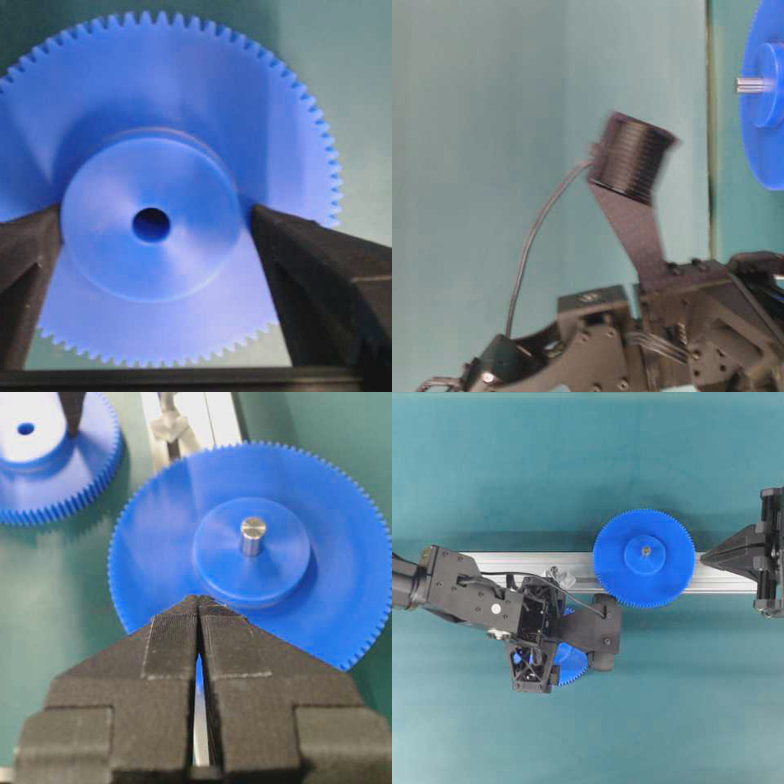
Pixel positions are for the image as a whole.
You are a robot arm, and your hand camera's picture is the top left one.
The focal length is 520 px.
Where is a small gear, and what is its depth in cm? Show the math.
Location: (152, 225)
Endpoints: (46, 41), (263, 330)
Size in the image = sqrt((263 - 46)^2 + (330 - 41)^2) = 361 px
True size ≈ 12.3 cm
Depth = focal length * true size / size in the image = 520 * 12.3 / 361 = 17.7 cm
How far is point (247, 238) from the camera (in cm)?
17.3
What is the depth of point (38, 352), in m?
0.21
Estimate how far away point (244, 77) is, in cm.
15.7
